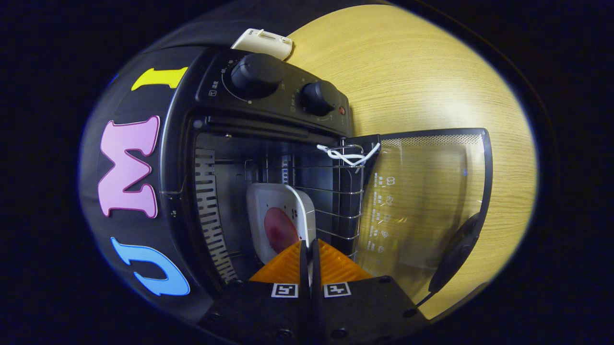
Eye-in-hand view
Prompt: Of the spot at (x=433, y=160) and the spot at (x=350, y=81), which is a longer way from the camera?
Response: The spot at (x=350, y=81)

Prompt: I'm trying to figure out if the spot at (x=411, y=228) or the spot at (x=193, y=129) is closer to the camera. Which?
Response: The spot at (x=193, y=129)

Prompt: What's the depth of the spot at (x=424, y=252) in this frame?
Response: Approximately 0.138 metres

Prompt: What's the as-the-crow-flies distance from the spot at (x=424, y=252) to the spot at (x=193, y=129)?
Response: Approximately 0.263 metres

